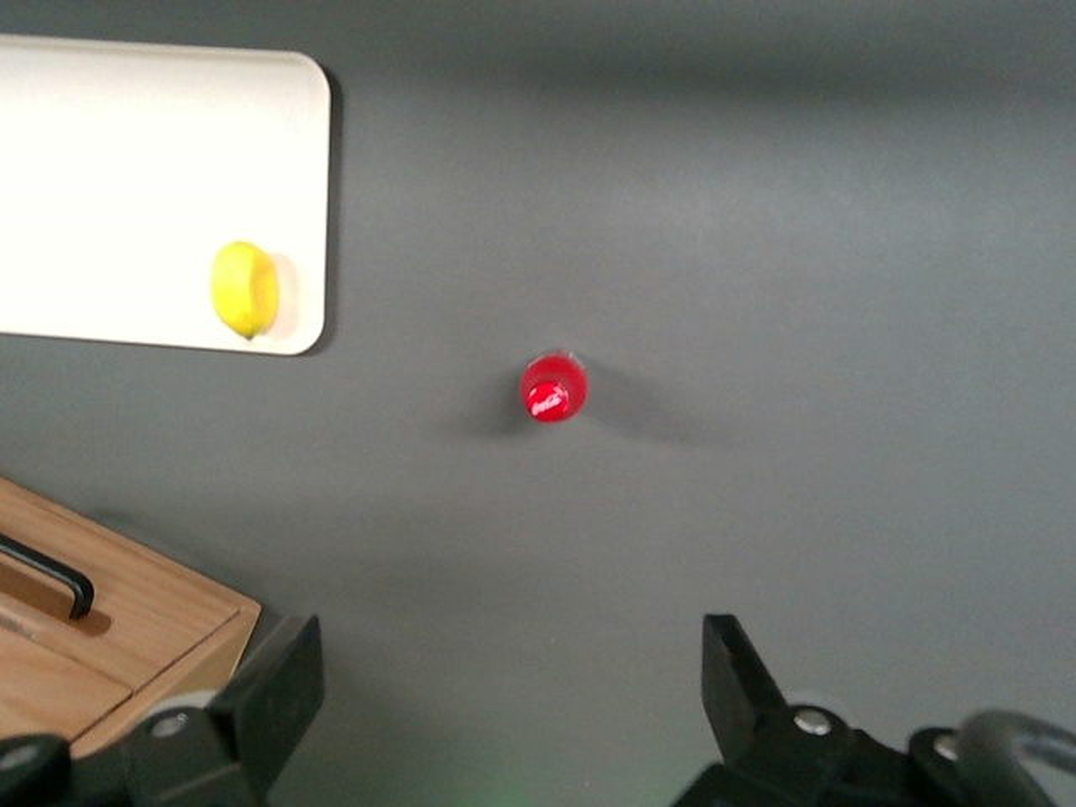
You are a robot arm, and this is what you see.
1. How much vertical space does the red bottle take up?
15 centimeters.
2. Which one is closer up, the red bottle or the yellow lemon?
The red bottle.
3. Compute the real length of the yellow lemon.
8 centimeters.
